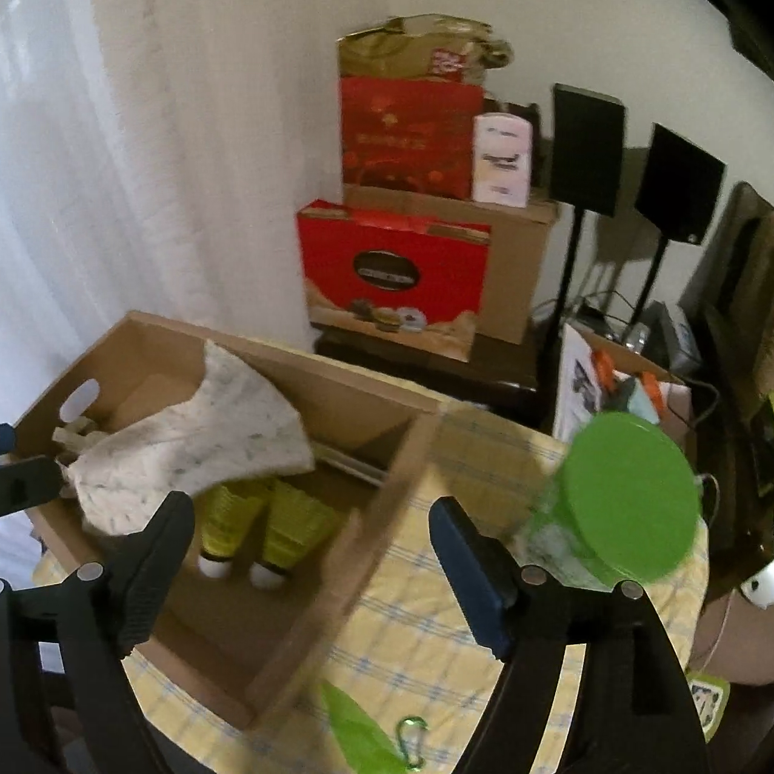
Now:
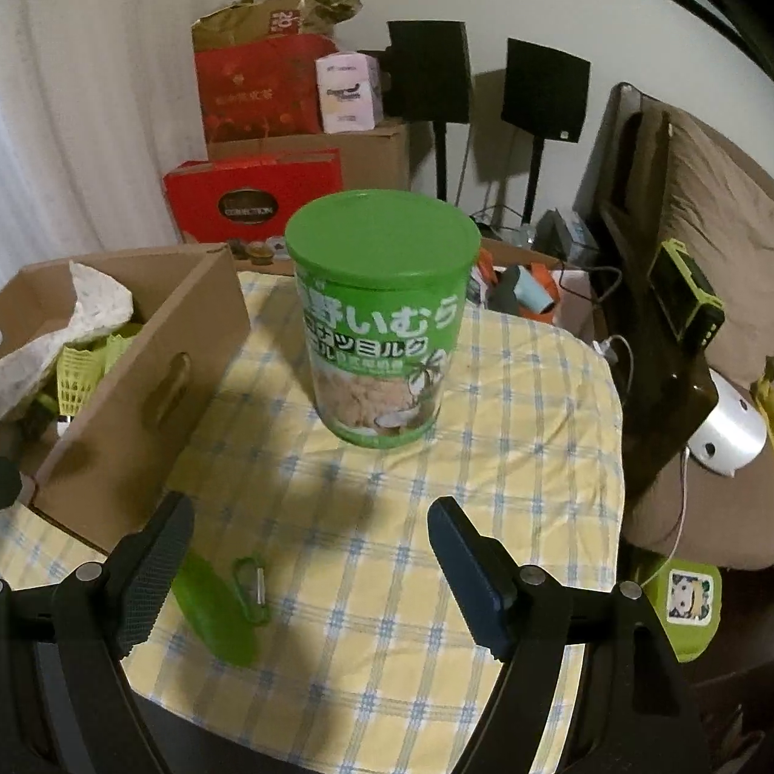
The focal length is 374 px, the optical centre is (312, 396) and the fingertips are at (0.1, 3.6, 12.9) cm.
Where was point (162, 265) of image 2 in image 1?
[352, 399]
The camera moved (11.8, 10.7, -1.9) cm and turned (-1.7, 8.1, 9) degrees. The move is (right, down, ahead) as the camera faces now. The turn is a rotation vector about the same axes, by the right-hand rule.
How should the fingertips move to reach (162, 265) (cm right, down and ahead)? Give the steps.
Match in image 1: (352, 399)
Lens distortion: too large to triangulate
Depth ≈ 29.6 cm
Right of the camera ≈ -13.3 cm
Down from the camera ≈ -11.6 cm
Offset = (right, down, depth) − fingertips = (-13.3, -11.6, 29.6) − (0.1, 3.6, 12.9) = (-13.4, -15.2, 16.7) cm
Between the fingers? no
